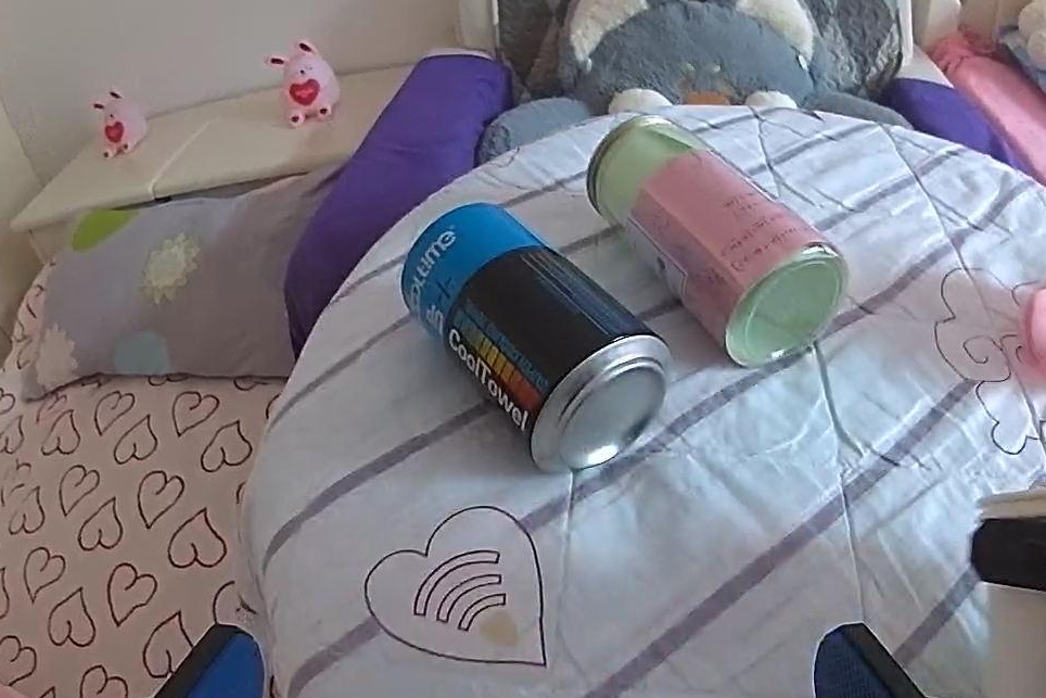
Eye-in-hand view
Tell me how wide the blue-black can at <551, 347> is. Reply in plain English. Side to side, the width of the blue-black can at <551, 347> is about 6 centimeters.
Is the blue-black can at <551, 347> nearer the camera than the grey cat plush at <642, 43>, or is it the reverse? Reply in plain English. The blue-black can at <551, 347> and the grey cat plush at <642, 43> differ in depth, and the closer of them is the blue-black can.
When you look at this picture and think about how far things are from the camera, which would you say is nearer, the white nightstand at <202, 147> or the pink-green canister at <744, 264>? Reply in plain English. Between the white nightstand at <202, 147> and the pink-green canister at <744, 264>, the lens is nearest to the pink-green canister.
